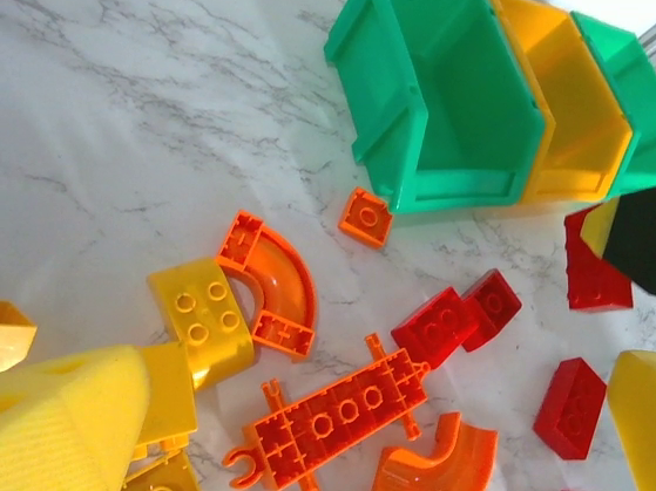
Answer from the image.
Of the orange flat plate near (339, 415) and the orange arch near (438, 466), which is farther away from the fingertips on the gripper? the orange arch
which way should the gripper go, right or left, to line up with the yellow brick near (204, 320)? left
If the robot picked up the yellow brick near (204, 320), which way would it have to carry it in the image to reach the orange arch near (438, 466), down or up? down
